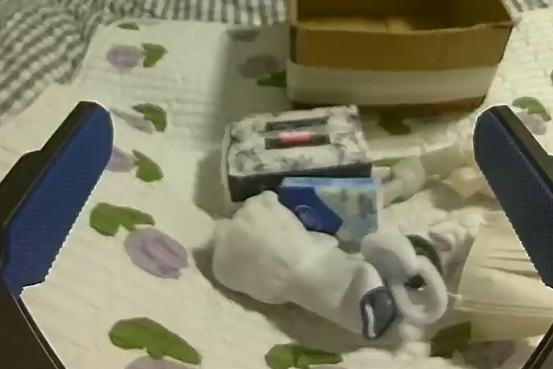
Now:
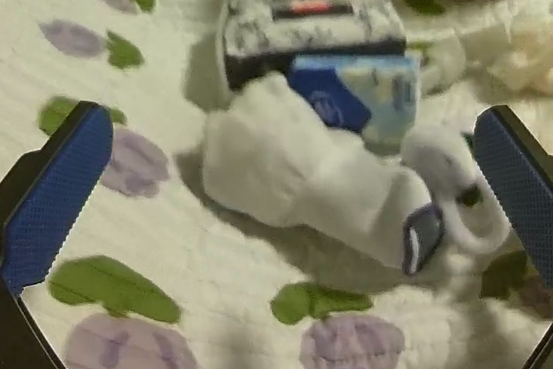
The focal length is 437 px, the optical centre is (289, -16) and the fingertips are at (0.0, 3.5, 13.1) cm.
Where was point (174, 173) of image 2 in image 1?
[191, 263]
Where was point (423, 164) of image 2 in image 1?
[377, 259]
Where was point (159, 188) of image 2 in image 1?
[181, 273]
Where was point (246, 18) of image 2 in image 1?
[245, 146]
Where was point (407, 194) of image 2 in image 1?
[365, 280]
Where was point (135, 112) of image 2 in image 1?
[160, 216]
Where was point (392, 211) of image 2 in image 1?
[353, 292]
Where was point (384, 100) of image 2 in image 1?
[352, 212]
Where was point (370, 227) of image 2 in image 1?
[338, 303]
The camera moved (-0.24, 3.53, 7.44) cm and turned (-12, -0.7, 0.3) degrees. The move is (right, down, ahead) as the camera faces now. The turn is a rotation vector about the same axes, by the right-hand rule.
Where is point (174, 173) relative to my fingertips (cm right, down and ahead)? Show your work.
Same point in image 1: (191, 263)
Lens distortion: too large to triangulate
Estimated depth ≈ 20.2 cm
Right of the camera ≈ -5.9 cm
Down from the camera ≈ 9.6 cm
Offset = (right, down, depth) - fingertips = (-5.9, 9.6, 20.2) - (0.0, 3.5, 13.1) = (-5.9, 6.1, 7.1) cm
Would closing now pinch that exact spot? no
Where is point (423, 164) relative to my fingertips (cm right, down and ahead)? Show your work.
Same point in image 1: (377, 259)
Lens distortion: too large to triangulate
Estimated depth ≈ 17.9 cm
Right of the camera ≈ 6.1 cm
Down from the camera ≈ 8.1 cm
Offset = (right, down, depth) - fingertips = (6.1, 8.1, 17.9) - (0.0, 3.5, 13.1) = (6.1, 4.6, 4.8) cm
Would closing now pinch that exact spot? no
